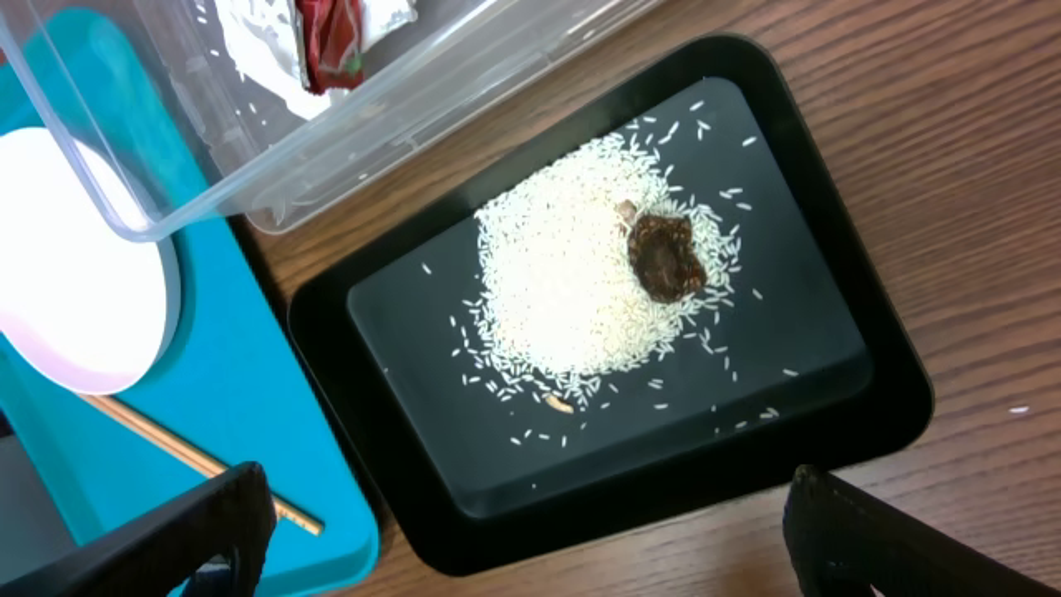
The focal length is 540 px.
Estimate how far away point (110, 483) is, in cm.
44.0
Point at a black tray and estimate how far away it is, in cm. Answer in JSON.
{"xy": [494, 503], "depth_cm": 33.2}
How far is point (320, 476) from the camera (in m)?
0.368
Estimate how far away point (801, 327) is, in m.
0.256
